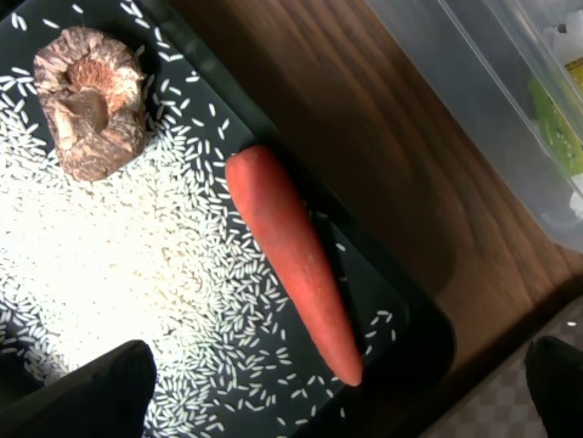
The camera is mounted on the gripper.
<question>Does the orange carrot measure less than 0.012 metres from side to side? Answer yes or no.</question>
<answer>no</answer>
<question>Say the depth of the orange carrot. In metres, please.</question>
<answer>about 0.182 metres</answer>
